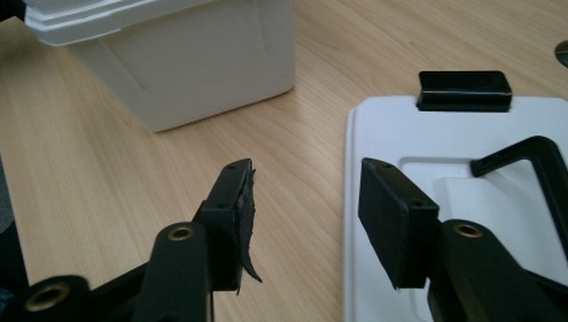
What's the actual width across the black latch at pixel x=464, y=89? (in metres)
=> 0.033 m
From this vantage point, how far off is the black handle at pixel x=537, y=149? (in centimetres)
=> 16.9 cm
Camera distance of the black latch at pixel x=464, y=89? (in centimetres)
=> 22.8 cm
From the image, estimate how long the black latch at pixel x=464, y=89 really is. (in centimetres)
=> 6.6 cm
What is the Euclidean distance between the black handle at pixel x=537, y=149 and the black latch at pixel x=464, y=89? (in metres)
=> 0.078 m
